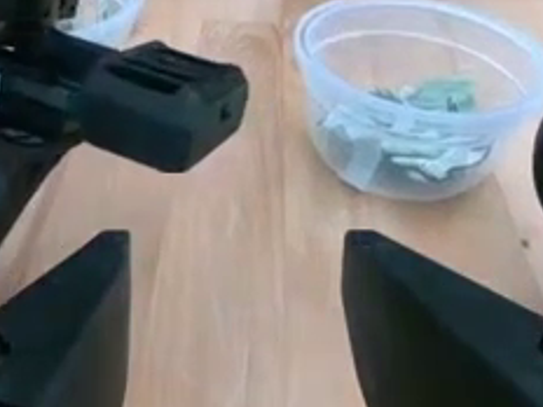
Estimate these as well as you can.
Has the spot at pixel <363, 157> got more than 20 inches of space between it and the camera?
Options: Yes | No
No
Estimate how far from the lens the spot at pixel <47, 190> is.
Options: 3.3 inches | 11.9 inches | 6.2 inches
11.9 inches
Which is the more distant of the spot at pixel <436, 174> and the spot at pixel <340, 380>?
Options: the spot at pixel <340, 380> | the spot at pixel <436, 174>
the spot at pixel <436, 174>
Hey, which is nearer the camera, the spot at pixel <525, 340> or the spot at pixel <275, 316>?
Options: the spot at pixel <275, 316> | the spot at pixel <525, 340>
the spot at pixel <525, 340>
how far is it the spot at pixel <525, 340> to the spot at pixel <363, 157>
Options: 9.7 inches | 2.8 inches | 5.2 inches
9.7 inches
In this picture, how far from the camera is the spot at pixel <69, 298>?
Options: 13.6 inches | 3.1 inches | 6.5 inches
3.1 inches
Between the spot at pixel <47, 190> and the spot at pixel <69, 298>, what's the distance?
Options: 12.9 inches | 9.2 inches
9.2 inches
